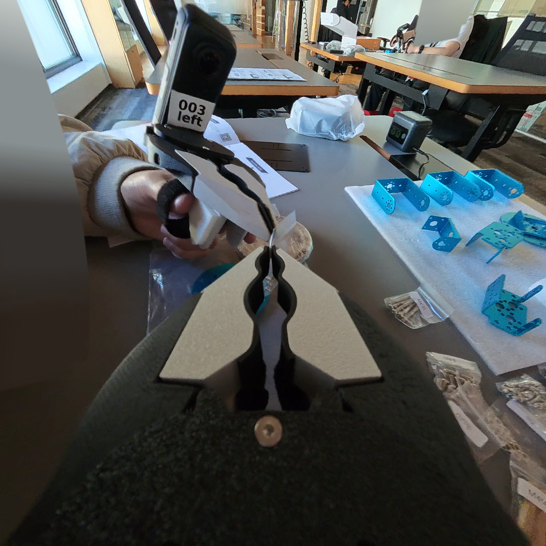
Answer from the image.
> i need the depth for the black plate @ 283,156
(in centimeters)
~46.9 cm
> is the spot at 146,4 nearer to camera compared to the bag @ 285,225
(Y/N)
N
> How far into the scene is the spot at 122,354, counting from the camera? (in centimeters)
~19.4 cm
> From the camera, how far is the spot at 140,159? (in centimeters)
~28.8 cm
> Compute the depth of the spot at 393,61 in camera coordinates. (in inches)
~60.4 in
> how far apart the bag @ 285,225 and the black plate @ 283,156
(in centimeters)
~37.4 cm
